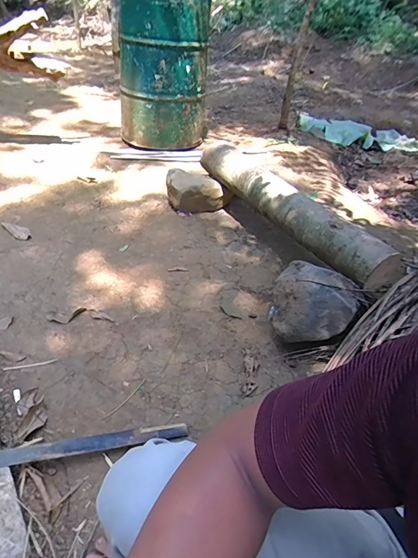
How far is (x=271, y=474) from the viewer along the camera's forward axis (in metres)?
0.28

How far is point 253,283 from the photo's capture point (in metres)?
1.39

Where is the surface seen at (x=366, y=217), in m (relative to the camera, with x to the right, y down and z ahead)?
(0.806, -0.315, 1.896)

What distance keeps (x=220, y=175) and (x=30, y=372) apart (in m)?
1.16

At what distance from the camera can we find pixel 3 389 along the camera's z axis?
94.5 centimetres

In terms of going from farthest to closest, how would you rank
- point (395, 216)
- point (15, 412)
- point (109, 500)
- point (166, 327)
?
point (395, 216)
point (166, 327)
point (15, 412)
point (109, 500)

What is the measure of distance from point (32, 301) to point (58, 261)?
0.724ft

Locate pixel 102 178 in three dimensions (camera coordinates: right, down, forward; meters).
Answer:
(-0.615, -0.579, 2.130)

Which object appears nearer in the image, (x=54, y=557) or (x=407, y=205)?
(x=54, y=557)

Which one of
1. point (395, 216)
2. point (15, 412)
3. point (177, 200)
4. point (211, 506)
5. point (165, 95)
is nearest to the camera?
point (211, 506)

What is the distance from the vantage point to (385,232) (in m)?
1.77

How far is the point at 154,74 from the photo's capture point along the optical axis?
2.29 meters

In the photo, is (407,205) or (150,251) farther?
(407,205)

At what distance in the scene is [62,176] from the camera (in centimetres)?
215.0

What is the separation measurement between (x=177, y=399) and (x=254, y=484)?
698 mm

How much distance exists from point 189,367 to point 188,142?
6.298 ft

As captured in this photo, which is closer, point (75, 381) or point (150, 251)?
point (75, 381)

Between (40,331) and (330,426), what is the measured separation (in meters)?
1.08

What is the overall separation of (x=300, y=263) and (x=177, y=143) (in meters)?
1.71

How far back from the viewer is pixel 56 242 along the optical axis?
1.51m

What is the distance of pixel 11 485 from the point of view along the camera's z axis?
717 millimetres

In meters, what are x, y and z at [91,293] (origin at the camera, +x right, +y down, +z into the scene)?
(-0.411, 0.051, 1.291)

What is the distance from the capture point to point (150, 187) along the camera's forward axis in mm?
2048
